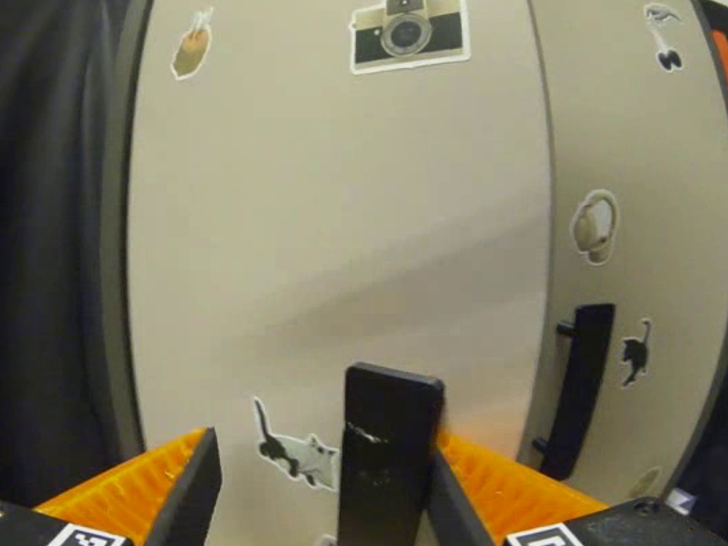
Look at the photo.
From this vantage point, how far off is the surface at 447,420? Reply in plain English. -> Roughly 13.6 cm from the viewpoint.
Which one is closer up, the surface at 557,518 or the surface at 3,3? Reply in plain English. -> It's the surface at 557,518.
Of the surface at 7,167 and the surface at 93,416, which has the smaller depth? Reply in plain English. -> It's the surface at 7,167.
